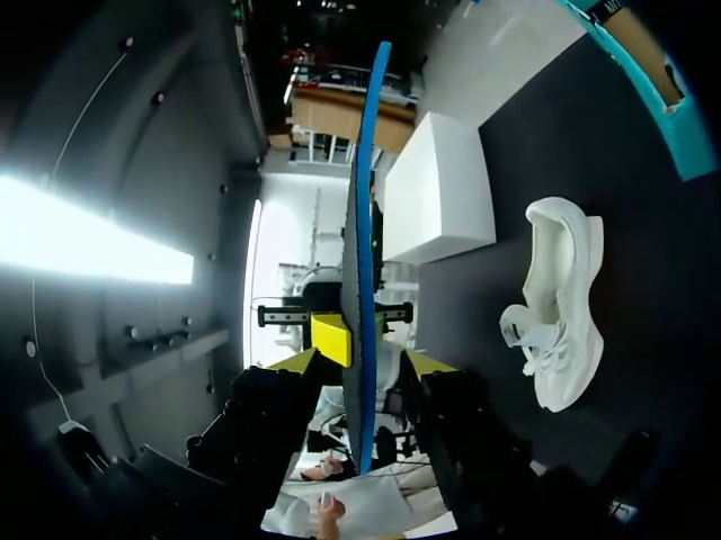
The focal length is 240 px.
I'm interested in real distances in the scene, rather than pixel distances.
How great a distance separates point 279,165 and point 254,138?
87.7cm

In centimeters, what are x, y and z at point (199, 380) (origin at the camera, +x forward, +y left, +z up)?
(325.4, 297.7, -212.0)

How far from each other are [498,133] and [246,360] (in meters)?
5.20

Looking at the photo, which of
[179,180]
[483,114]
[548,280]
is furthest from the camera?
[179,180]

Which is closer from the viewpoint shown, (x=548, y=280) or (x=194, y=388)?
(x=548, y=280)

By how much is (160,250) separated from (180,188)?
1.96 metres

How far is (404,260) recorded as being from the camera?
2.342ft

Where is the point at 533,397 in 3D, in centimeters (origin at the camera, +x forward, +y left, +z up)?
(28.1, -29.1, -22.5)

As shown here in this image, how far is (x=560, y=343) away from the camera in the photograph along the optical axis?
18.6cm

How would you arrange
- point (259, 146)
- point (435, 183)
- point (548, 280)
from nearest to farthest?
point (548, 280) → point (435, 183) → point (259, 146)

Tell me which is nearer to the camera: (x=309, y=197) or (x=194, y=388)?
(x=194, y=388)

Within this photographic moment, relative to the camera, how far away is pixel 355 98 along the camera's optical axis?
2737 mm

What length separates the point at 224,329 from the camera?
13.732 ft

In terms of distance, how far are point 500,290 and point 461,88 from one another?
7.522 feet

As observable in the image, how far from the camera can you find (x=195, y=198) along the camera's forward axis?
3199mm

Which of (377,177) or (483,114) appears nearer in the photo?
(483,114)

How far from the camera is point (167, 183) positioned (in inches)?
91.12

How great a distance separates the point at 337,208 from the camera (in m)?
4.63

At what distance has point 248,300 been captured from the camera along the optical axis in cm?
439.2

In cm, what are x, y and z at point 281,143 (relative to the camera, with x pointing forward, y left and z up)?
(436.8, 171.4, 257.8)

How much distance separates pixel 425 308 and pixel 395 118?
3.12 meters

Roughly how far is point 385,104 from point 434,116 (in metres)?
3.08

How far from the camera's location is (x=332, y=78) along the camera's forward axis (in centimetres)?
248.1
